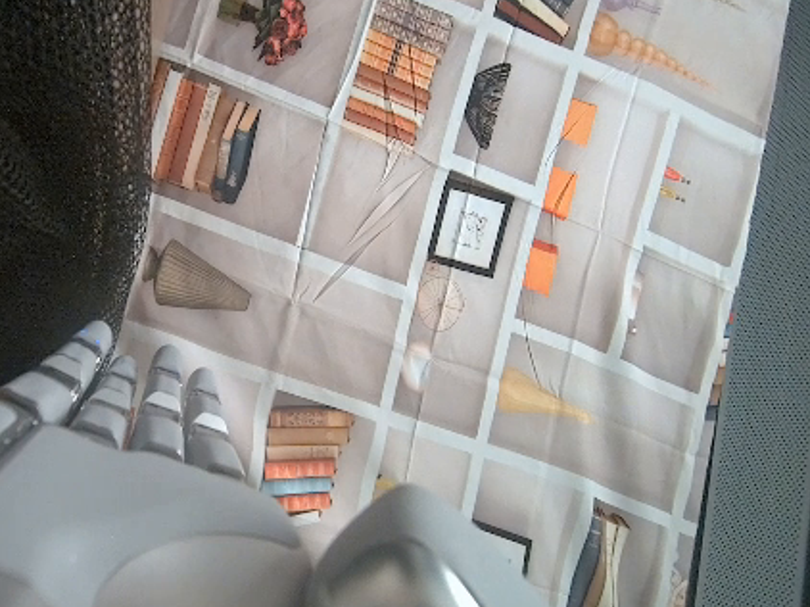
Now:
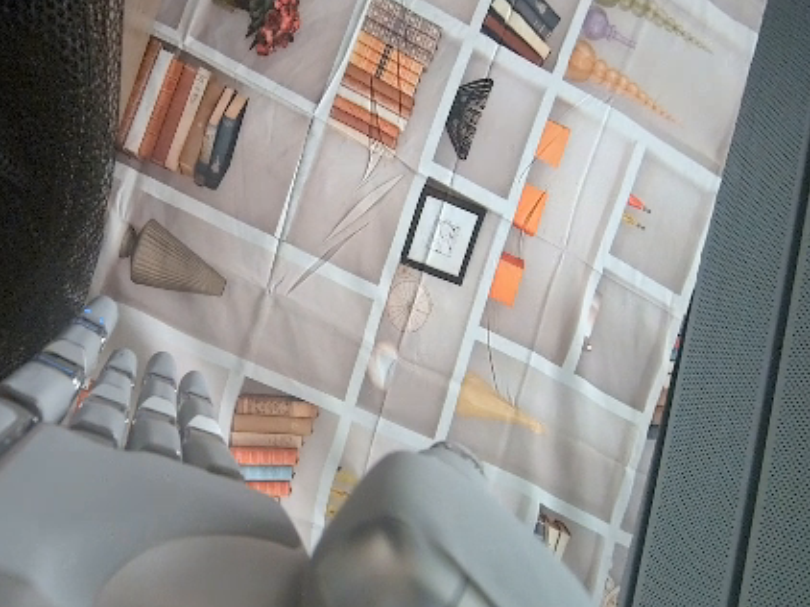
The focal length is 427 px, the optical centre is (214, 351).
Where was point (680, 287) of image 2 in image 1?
[729, 257]
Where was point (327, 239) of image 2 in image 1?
[350, 243]
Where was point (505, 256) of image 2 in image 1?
[537, 243]
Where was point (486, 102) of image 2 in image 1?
[505, 87]
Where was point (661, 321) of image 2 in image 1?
[711, 296]
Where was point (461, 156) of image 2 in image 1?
[483, 145]
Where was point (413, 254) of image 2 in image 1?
[440, 250]
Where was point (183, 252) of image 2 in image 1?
[205, 269]
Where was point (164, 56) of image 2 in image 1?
[173, 77]
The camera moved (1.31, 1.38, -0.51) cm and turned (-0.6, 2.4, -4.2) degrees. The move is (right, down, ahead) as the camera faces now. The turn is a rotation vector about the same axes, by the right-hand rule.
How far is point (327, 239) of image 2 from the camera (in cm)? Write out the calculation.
In image 1: (350, 243)
Lens distortion: small, but non-square pixels can throw off triangulation
Depth by eye: about 55.9 cm
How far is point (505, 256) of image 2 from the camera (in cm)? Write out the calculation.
In image 1: (537, 243)
Lens distortion: small, but non-square pixels can throw off triangulation
Depth by eye: about 59.5 cm
